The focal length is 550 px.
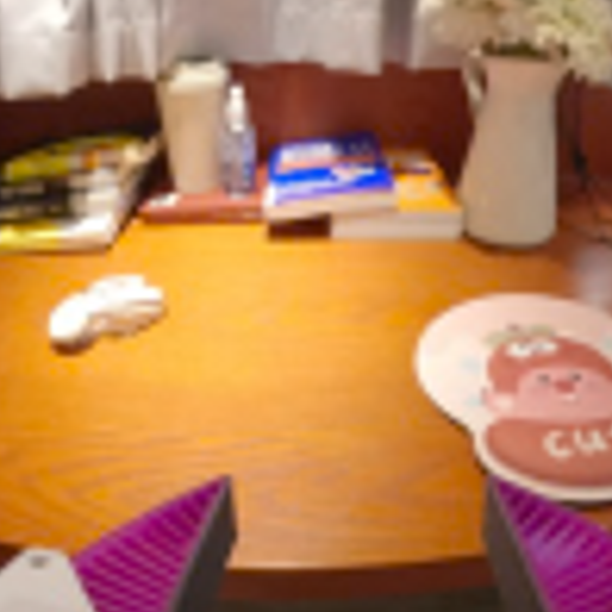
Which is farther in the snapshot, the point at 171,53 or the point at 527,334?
the point at 171,53

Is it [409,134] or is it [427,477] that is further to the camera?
[409,134]

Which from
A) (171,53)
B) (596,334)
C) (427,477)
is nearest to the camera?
(427,477)

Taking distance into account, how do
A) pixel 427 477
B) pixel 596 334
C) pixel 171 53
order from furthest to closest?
pixel 171 53 > pixel 596 334 > pixel 427 477

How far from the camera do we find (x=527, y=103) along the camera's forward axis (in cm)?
45.8

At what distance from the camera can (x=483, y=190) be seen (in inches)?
20.39

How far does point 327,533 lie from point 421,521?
0.170 ft

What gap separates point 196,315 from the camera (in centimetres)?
45.6

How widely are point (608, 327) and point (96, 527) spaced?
40.5 centimetres

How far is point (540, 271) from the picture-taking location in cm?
48.8

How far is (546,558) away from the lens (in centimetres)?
10.5

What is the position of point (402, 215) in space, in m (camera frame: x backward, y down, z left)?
(-0.553, -0.093, -0.099)

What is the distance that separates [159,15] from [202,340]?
15.50 inches

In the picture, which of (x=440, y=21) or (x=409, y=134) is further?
(x=409, y=134)

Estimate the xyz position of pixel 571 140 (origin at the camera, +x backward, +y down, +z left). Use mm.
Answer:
(-644, -219, -352)

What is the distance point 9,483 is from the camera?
304 millimetres

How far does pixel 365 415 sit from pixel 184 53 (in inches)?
18.89

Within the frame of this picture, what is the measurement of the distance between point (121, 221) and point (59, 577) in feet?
1.79

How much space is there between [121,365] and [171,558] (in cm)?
31.3

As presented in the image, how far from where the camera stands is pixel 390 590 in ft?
0.88

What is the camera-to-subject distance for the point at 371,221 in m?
0.56

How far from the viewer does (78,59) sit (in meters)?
0.56

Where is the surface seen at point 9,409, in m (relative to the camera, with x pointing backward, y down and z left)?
(-0.362, 0.079, 0.224)
